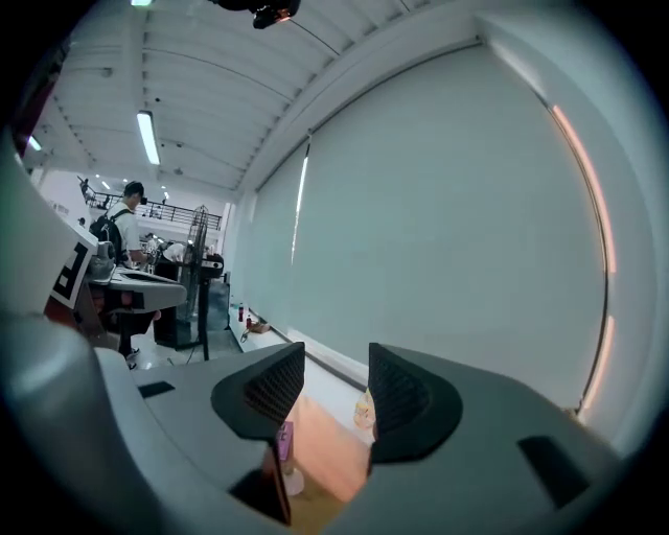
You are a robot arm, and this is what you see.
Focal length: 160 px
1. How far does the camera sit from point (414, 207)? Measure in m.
about 0.628 m
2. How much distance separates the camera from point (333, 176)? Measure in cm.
about 105.2 cm
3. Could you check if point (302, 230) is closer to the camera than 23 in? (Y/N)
N
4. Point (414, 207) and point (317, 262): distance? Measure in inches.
about 26.9 in
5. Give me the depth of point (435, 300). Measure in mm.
about 534 mm
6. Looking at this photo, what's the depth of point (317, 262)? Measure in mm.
about 1059 mm
